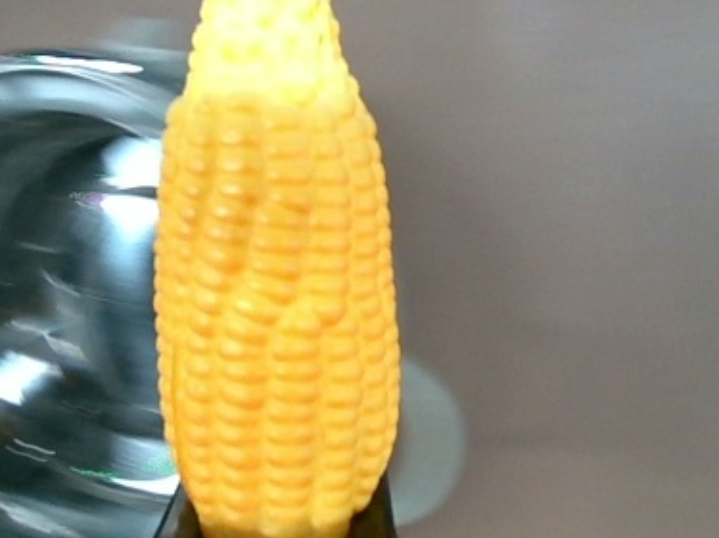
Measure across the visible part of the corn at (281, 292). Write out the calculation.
Physical size ≈ 4.1 cm
Opposite edges: (155, 298), (391, 287)
Size in pixels = √((391 − 155)² + (298 − 287)²) = 236 px
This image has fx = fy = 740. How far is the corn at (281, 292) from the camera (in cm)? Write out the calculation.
Distance = focal length × physical size / size in pixels = 740 × 4.1 / 236 = 12.9 cm
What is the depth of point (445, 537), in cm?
41.0
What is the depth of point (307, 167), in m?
0.119
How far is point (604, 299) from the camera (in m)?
0.377
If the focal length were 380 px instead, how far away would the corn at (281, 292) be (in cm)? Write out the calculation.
Distance = focal length × physical size / size in pixels = 380 × 4.1 / 236 = 6.6 cm
